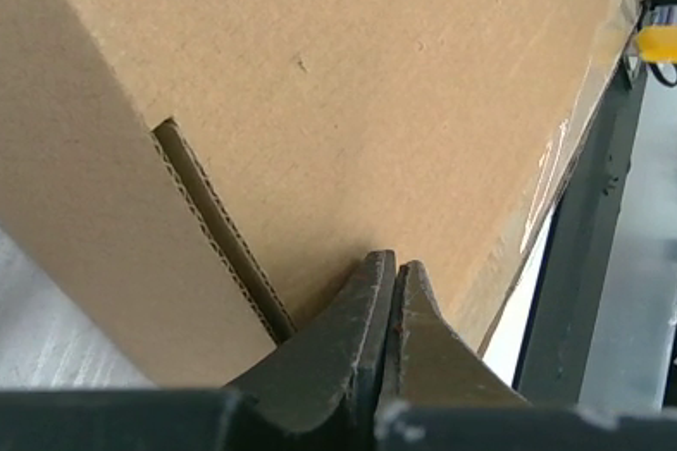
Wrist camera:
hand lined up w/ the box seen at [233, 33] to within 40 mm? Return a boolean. False
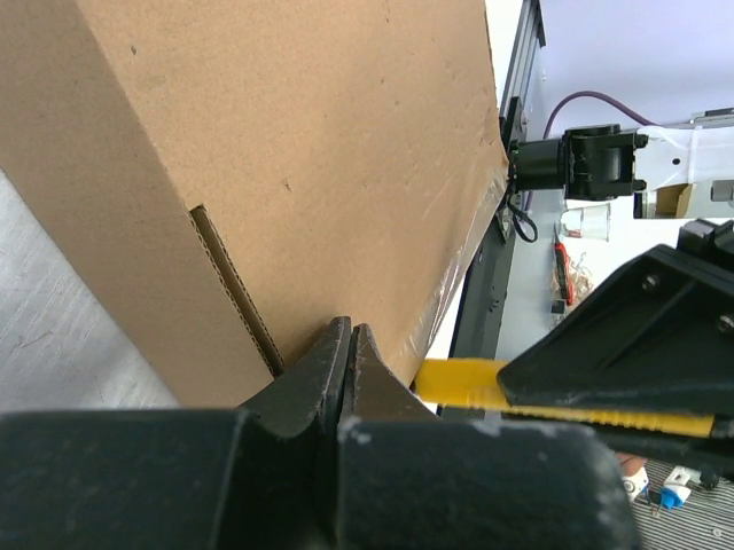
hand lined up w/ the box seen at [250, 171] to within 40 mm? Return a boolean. False
